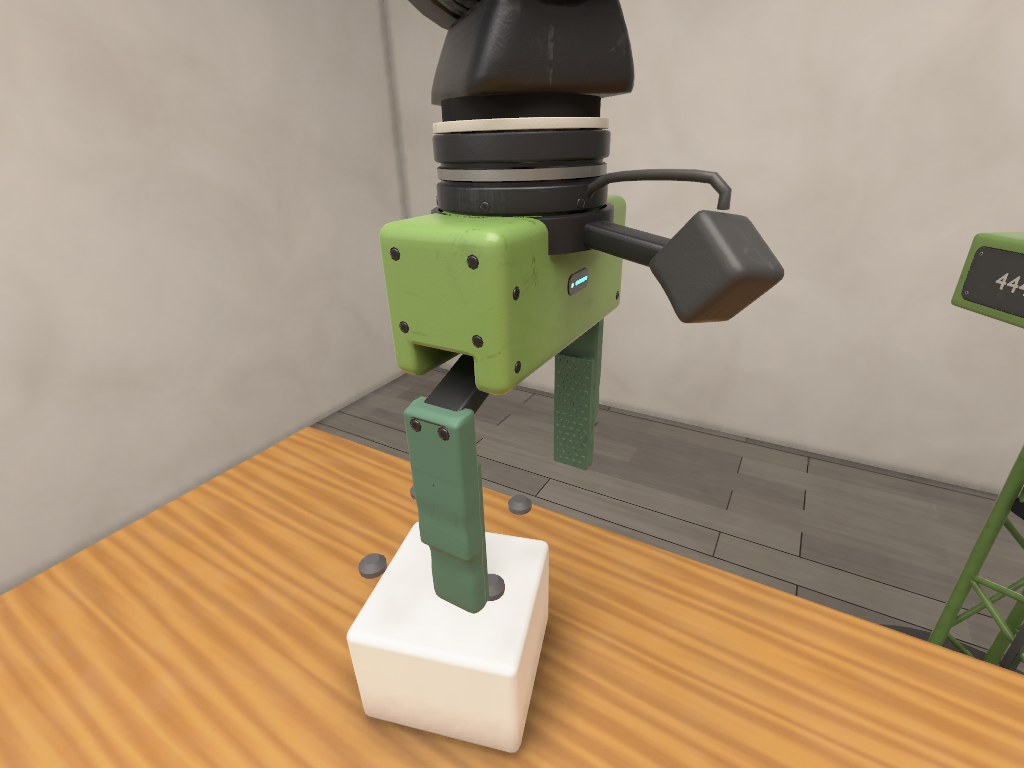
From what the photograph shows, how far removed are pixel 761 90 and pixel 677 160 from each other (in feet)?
1.042

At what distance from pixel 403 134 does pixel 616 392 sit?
1.569 meters

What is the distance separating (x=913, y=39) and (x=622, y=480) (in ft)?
5.134

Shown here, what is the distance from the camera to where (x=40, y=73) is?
1288mm

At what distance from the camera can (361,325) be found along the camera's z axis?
7.927ft

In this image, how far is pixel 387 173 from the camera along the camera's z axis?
2369 mm

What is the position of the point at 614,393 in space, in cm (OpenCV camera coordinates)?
(47.5, 4.4, 232.2)

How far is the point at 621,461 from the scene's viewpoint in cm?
195.1

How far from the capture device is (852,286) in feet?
5.567

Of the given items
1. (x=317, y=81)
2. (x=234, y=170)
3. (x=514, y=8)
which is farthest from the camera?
(x=317, y=81)

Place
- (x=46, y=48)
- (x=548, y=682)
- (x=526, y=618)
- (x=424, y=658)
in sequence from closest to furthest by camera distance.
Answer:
1. (x=424, y=658)
2. (x=526, y=618)
3. (x=548, y=682)
4. (x=46, y=48)

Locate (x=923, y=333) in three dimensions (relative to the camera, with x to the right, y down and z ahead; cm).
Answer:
(135.4, -16.6, 164.8)

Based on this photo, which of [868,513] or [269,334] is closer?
[868,513]

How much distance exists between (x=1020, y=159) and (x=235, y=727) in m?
2.098

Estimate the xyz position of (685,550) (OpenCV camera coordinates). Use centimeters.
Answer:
(52.6, 50.5, 151.9)

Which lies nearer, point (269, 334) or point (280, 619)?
point (280, 619)

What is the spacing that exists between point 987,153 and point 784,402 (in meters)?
0.945

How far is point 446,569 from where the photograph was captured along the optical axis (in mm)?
200

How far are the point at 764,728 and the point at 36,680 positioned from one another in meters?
0.570

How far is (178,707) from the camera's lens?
0.384 meters

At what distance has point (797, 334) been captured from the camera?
1.839 meters

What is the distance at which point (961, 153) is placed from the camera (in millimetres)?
1441
